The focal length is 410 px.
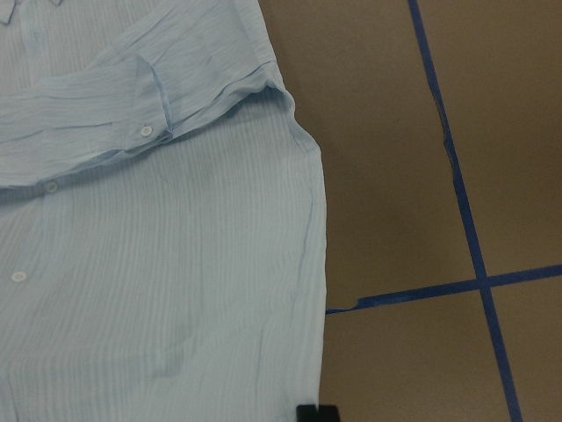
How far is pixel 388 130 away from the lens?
414 millimetres

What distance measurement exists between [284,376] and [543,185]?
31.0 centimetres

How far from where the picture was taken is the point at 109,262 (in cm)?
37.9

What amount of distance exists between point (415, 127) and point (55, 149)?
14.80 inches

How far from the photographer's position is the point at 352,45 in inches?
17.12

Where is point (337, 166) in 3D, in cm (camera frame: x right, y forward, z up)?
(5.6, 41.2, 4.4)

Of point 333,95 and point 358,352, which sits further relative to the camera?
point 333,95

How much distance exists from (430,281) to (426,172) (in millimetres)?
106

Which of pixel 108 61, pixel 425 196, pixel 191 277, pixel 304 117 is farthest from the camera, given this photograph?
pixel 108 61

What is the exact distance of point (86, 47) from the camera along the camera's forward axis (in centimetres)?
46.2

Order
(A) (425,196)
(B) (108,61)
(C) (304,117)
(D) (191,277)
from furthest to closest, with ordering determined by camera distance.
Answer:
(B) (108,61) → (C) (304,117) → (A) (425,196) → (D) (191,277)

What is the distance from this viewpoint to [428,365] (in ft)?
1.215

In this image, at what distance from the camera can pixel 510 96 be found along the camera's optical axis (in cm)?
40.9

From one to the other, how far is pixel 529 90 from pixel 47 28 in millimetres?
534

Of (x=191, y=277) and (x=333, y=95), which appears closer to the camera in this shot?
(x=191, y=277)

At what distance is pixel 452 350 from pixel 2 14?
617 millimetres

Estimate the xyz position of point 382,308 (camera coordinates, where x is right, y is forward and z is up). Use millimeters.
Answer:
(95, 383, -93)

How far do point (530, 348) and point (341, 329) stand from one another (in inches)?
6.67

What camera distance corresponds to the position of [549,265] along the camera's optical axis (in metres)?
0.375

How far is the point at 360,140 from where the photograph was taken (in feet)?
1.362

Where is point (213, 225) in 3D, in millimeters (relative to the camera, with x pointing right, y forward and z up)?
(-65, 387, -15)

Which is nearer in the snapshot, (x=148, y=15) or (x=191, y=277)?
(x=191, y=277)

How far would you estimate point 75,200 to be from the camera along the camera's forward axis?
413 mm
